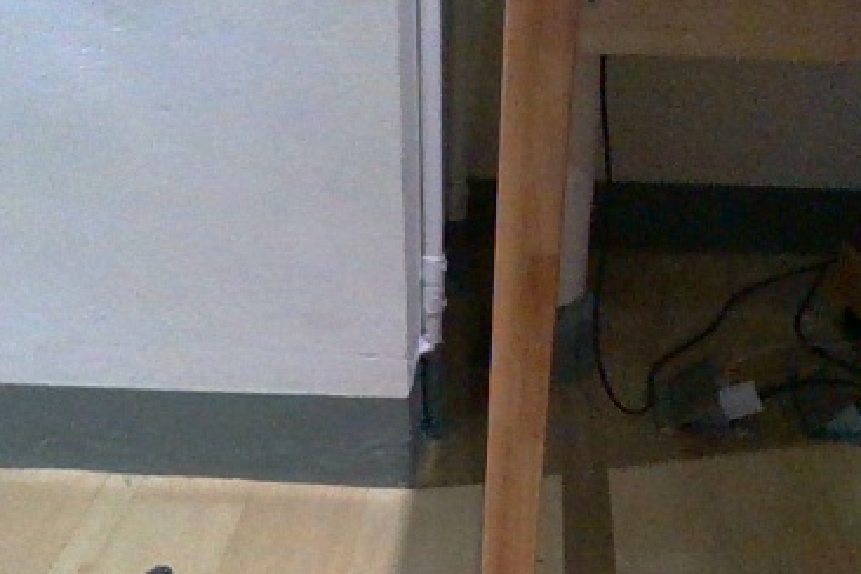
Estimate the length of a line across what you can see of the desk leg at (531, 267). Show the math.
Real span ≈ 4.1 cm
Endpoints: (494, 266), (559, 269)
Apparent span = √((559 − 494)² + (269 − 266)²) = 65 px
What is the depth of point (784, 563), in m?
0.905
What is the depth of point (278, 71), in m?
0.800
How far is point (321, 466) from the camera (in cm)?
100.8
